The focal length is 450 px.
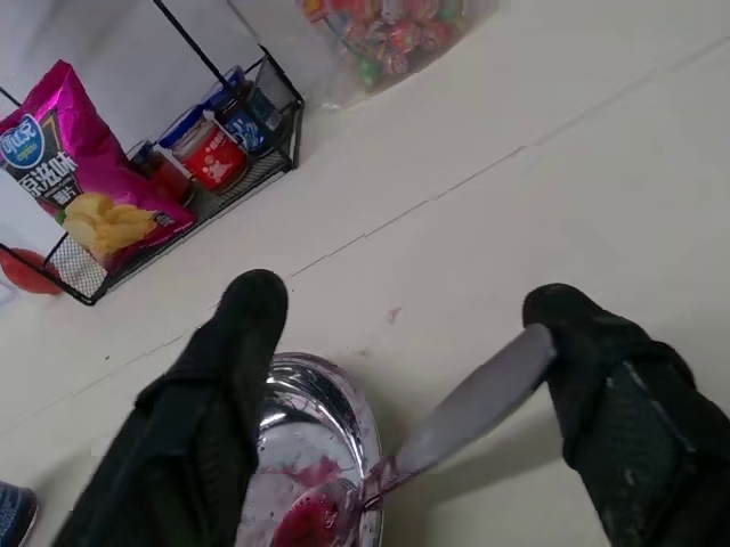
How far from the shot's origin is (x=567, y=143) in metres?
0.224

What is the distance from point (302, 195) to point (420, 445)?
0.284m

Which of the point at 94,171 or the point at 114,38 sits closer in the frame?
the point at 94,171

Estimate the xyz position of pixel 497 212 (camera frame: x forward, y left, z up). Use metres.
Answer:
(0.219, -0.067, 0.031)

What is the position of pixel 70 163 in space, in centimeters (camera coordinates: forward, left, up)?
(42.3, 27.5, 10.7)

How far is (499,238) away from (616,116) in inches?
3.40

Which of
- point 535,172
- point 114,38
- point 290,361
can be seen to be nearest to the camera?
point 290,361

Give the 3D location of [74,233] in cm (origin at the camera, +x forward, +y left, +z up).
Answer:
(47.0, 30.0, 4.5)

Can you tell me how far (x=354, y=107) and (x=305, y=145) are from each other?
0.061 meters

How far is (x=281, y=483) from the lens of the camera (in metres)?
0.179

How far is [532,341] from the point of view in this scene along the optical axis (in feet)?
0.293

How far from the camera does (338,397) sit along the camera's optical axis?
0.165 m

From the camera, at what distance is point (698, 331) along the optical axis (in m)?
0.130

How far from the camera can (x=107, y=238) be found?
18.64 inches

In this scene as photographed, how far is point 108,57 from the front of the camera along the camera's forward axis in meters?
0.561

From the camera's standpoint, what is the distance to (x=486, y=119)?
0.933ft

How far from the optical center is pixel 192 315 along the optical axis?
1.119 ft

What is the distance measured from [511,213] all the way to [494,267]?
0.034m

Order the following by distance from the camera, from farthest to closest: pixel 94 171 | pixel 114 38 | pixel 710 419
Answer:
pixel 114 38 > pixel 94 171 > pixel 710 419

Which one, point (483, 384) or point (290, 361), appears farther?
point (290, 361)

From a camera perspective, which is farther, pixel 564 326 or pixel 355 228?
pixel 355 228

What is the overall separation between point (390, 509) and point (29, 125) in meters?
0.473

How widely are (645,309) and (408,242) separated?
123 mm
